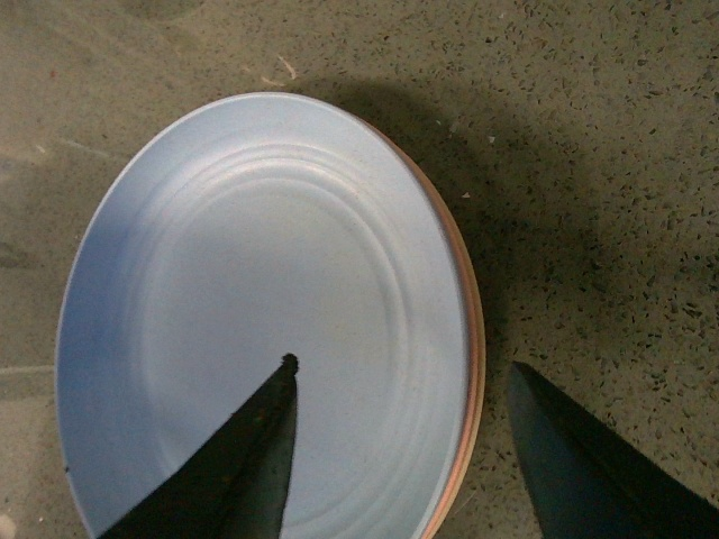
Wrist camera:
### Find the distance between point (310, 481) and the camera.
18.9 centimeters

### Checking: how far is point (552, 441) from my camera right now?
8.0 centimeters

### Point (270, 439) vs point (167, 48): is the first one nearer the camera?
yes

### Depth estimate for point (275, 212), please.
21.7 centimeters

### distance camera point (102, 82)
33.6 centimeters

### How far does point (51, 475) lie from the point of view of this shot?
30.6 centimeters

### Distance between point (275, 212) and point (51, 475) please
25.7 centimeters

